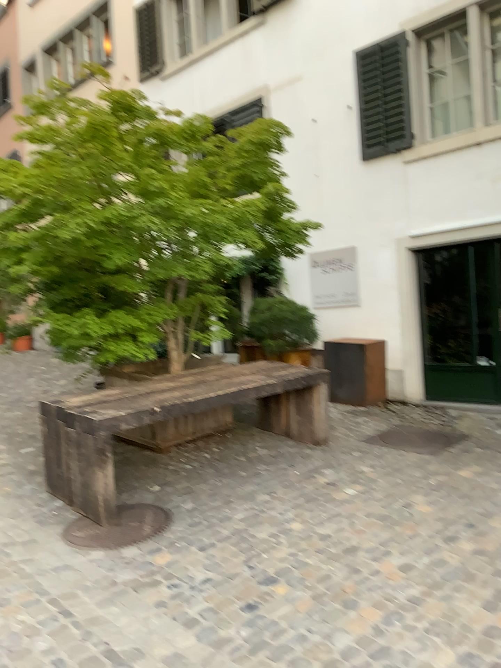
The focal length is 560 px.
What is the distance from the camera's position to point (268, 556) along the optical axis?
3.24 meters

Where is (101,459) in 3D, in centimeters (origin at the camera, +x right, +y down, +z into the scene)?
(-102, 87, 381)

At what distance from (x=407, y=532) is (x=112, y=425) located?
2.07 meters

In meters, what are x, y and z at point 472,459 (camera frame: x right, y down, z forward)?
(1.90, 1.09, 4.79)

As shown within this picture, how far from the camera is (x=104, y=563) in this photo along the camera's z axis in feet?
10.6

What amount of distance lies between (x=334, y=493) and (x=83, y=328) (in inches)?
92.7

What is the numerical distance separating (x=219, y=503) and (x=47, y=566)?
1249 mm

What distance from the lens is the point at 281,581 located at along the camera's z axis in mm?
2949

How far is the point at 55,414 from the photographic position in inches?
165

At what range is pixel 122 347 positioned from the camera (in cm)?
478

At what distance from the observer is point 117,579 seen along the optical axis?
3047mm

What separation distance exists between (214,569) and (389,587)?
0.95 m

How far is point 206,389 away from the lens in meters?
4.62

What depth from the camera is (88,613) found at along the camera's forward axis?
2725 mm

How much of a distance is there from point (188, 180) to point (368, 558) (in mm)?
3127

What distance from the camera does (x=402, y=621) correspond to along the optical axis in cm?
256

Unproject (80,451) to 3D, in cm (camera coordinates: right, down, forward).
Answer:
(-120, 84, 393)
